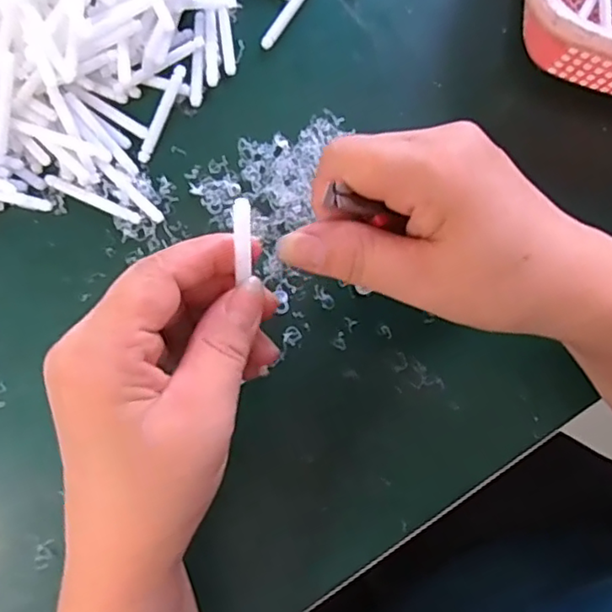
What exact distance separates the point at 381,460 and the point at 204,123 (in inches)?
8.38

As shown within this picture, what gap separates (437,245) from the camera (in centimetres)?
22.4

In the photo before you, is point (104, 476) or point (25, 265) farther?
point (25, 265)

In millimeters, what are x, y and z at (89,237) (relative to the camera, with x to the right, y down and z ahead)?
(-121, -39, 336)

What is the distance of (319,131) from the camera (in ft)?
1.12

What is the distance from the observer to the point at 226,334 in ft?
0.76

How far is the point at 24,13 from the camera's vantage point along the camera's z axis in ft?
1.03

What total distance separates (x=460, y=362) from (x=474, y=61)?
0.18 metres

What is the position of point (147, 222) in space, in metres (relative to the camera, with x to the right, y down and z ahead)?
(-0.089, -0.046, 0.335)

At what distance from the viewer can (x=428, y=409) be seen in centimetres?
32.8

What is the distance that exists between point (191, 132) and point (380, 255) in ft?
0.56

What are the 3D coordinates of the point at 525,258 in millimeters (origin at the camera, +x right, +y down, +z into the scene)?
(80, -18, 221)

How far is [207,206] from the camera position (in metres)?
0.34

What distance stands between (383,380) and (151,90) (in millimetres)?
213

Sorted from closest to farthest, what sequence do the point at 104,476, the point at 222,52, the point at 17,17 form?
1. the point at 104,476
2. the point at 17,17
3. the point at 222,52

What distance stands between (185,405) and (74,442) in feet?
0.13

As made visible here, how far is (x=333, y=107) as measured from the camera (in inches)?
13.73

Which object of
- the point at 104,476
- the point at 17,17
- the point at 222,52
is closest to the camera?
the point at 104,476

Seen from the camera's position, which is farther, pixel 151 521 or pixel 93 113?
pixel 93 113

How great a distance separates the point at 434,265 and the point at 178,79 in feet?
0.67

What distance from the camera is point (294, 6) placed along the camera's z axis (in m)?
0.35

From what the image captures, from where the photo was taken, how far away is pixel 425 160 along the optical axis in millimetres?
216
